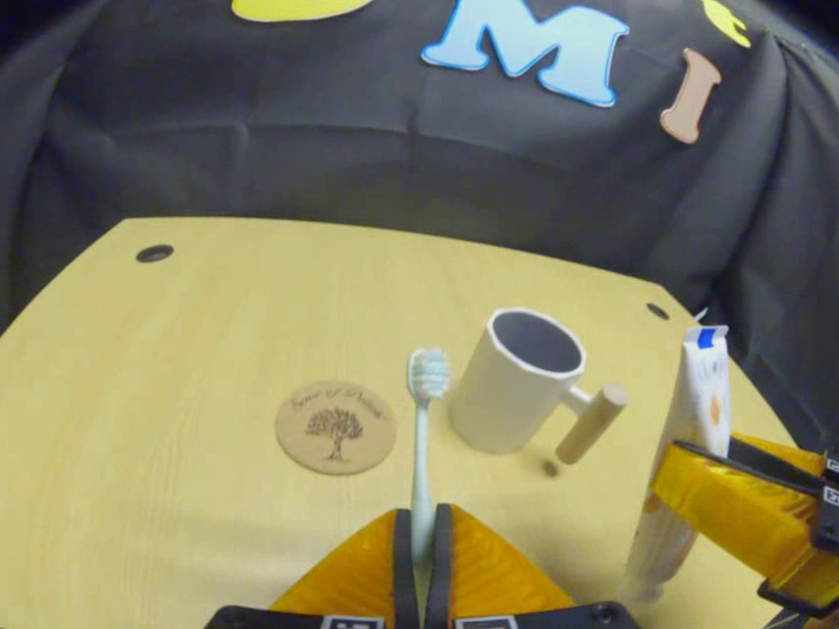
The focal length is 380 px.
Q: For a grab at the centre of this view, which way should the robot correct to get the toothpaste, right or left?
A: Right
Q: To drag a cursor across this photo from the toothpaste to the cup, which way would you move the mouse, left or right?
A: Left
Q: First claim: the toothpaste is nearer the camera than the cup. Second claim: the cup is nearer the camera than the toothpaste. Which is false, the first claim or the second claim?
A: The second claim
